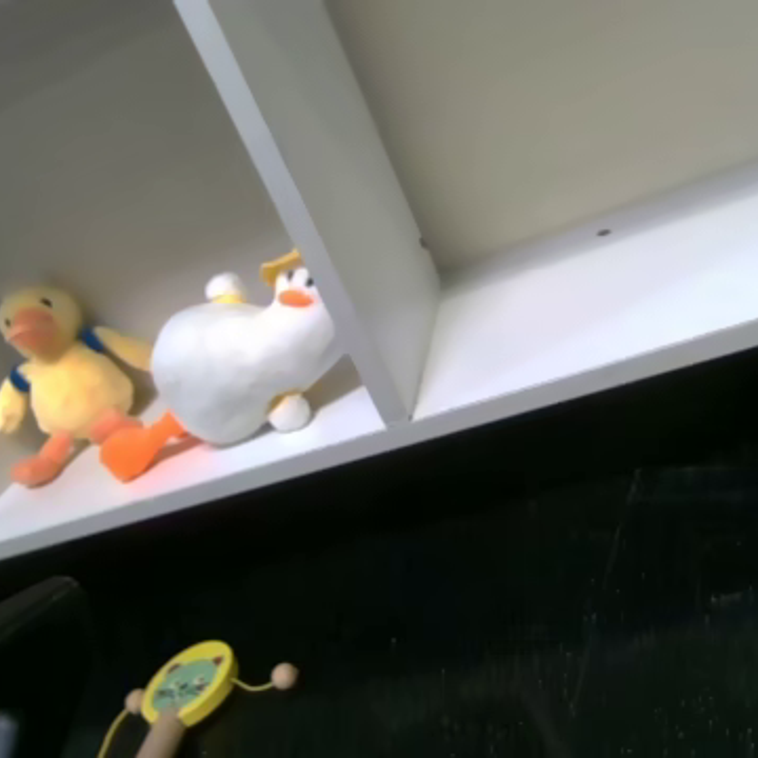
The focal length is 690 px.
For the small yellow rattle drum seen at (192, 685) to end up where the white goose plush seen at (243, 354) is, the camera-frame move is 1.0 inches right, 6.4 inches up and 0.2 inches forward.
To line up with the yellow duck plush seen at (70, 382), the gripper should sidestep left.
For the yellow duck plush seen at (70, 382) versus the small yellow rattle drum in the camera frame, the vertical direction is up.
